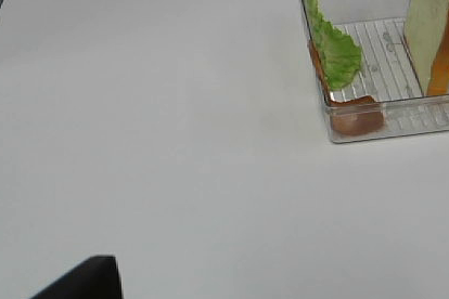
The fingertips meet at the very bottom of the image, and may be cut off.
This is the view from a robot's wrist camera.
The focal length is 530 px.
Question: Identify whether the end effector should move up or down in the wrist image to point at the top bread slice. Return JSON.
Answer: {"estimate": "up"}

Question: Does the ray from the fingers go within 2cm of the lettuce? Return JSON.
Answer: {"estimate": false}

Question: Is the gripper to the left of the top bread slice in the image? Return JSON.
Answer: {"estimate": true}

Question: If we only count the gripper's forward direction, how far is the lettuce from the fingertips, in centimeters? Return JSON.
Answer: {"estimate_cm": 41.4}

Question: How far forward along the gripper's axis does the top bread slice sit relative to the gripper's fingertips, in centimeters? Return JSON.
Answer: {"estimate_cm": 36.8}

